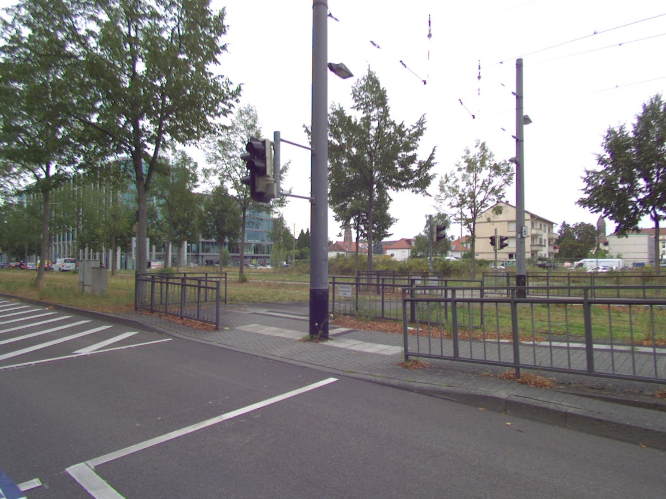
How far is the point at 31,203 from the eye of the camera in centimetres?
5972

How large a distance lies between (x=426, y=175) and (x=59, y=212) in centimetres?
4974

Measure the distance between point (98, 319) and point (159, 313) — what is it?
1.47 metres

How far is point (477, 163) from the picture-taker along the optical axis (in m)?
27.6

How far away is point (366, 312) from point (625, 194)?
2053 cm

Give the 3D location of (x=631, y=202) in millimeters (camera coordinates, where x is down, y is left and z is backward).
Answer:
(-2480, -16018, -23443)

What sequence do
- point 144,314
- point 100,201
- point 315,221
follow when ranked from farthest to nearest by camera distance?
1. point 100,201
2. point 144,314
3. point 315,221

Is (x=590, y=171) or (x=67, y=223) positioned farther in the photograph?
(x=67, y=223)

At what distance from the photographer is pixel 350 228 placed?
37.2 metres

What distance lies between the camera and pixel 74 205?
44.8m

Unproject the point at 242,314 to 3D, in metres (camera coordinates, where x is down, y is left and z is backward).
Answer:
(1.55, 2.22, -10.44)

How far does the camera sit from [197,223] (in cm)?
4832

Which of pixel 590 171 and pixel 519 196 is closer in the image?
pixel 519 196

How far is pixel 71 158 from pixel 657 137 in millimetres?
25946

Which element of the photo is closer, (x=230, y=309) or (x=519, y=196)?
(x=230, y=309)

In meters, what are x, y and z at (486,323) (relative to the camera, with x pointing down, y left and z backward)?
(1.35, -2.85, -8.04)

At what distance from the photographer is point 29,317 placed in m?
10.5

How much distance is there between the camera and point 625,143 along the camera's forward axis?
75.7 ft

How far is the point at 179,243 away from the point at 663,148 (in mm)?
49747

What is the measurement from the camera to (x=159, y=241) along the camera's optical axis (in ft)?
199

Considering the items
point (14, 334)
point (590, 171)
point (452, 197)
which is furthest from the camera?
point (452, 197)

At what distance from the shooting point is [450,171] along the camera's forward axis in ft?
100

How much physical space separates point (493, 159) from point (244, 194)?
1610 cm
